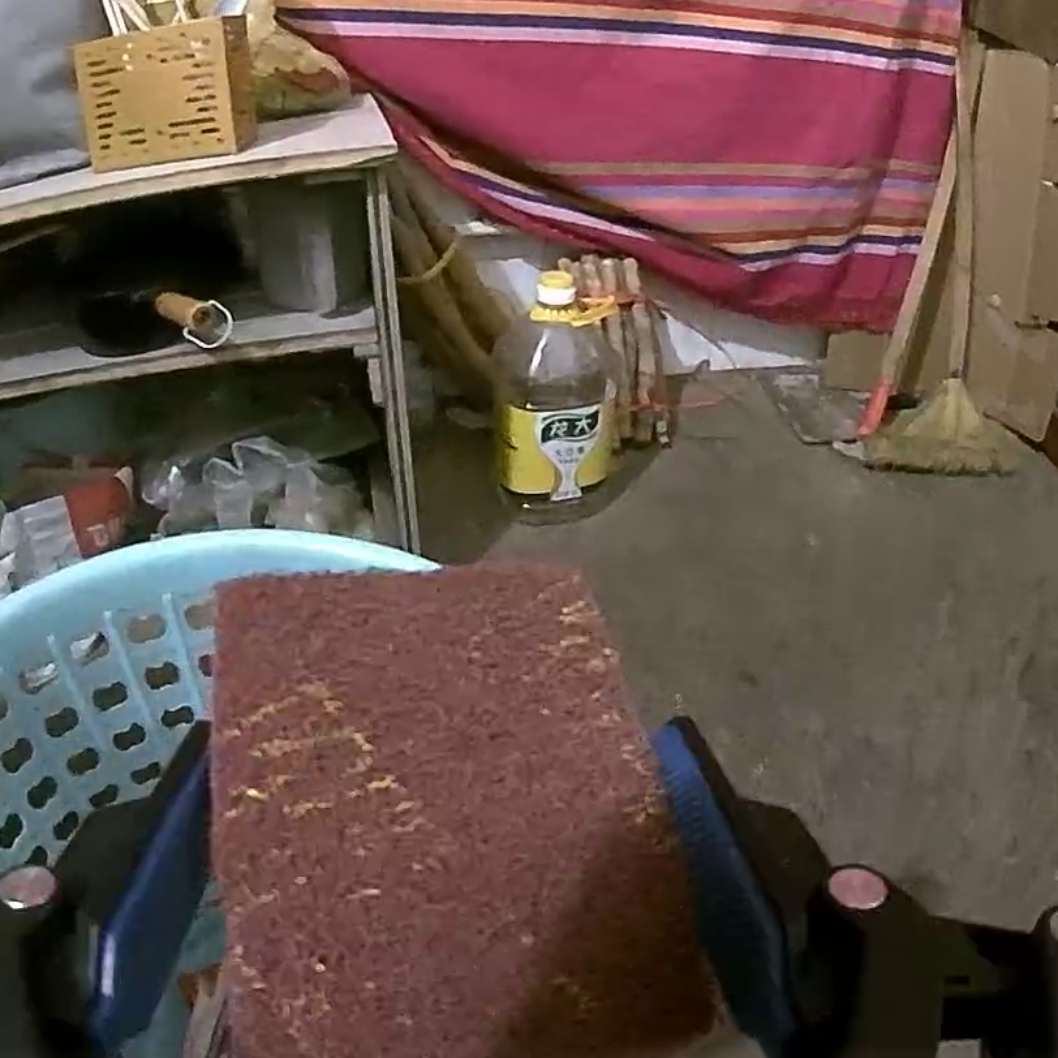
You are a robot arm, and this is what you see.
If a robot told to pick up whichever of the broom at column 945, row 435 or the oil bottle at column 554, row 418 is on the left grabbed the wrong one, which did it grab?
Answer: the broom
Which is horizontally closer to the left edge of the image, the oil bottle at column 554, row 418 or the broom at column 945, row 435?
Answer: the oil bottle
If the light blue perforated plastic basket at column 47, row 712 were knocked straight sideways toward the closer of the photo's left and right edges, which edge would it head for, left or right?
Answer: left
